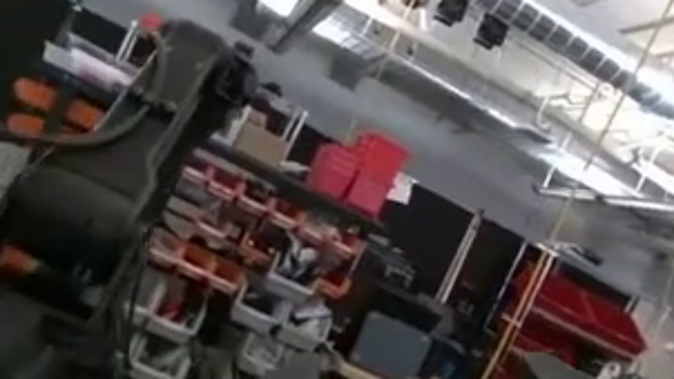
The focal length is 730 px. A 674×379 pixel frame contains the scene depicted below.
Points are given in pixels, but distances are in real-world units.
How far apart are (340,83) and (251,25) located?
0.716 metres

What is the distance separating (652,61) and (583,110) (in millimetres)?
605

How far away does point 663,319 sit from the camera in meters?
5.076

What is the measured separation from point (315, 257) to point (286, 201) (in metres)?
0.195

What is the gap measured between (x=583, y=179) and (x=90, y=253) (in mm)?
5069

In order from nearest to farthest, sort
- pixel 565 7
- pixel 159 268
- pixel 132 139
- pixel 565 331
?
pixel 132 139, pixel 159 268, pixel 565 7, pixel 565 331

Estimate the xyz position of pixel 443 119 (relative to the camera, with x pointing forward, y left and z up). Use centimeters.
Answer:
(514.6, -74.9, 48.7)

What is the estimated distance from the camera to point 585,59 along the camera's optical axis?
442.9 cm

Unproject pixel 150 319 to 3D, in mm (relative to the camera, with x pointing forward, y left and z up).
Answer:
(2111, 551, -387)

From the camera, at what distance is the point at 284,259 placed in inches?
86.72

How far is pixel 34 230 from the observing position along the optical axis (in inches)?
15.34

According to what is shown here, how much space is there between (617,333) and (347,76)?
251.2 cm

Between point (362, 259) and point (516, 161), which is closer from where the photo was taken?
point (362, 259)

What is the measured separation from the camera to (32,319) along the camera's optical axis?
1.237 feet

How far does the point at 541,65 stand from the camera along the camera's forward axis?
488.6 cm

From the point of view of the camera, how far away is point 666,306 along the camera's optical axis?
5125mm

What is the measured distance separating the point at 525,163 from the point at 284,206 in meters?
3.363

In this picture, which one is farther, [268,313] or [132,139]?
[268,313]

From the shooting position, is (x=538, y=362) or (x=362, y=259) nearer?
(x=538, y=362)

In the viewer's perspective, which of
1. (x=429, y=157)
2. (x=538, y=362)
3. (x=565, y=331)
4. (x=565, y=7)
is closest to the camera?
(x=538, y=362)

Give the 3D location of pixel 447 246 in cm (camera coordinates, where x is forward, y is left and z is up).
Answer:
(503.5, -77.5, -40.4)

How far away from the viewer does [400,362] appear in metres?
2.250

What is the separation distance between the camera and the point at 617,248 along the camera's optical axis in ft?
17.054
